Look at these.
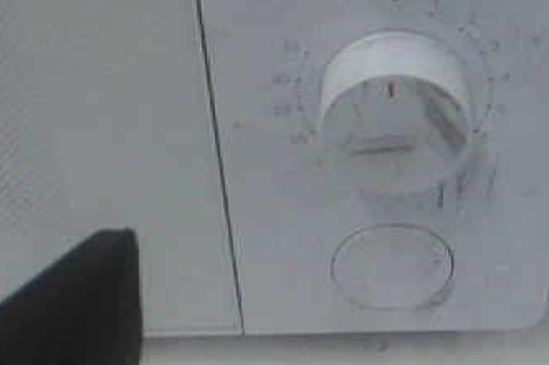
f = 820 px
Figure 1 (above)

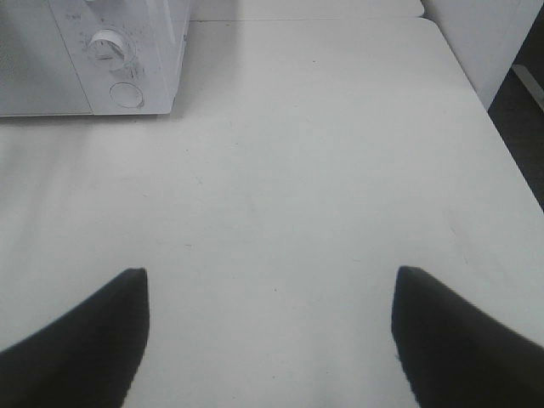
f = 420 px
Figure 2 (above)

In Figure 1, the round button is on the right.
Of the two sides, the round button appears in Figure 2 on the left.
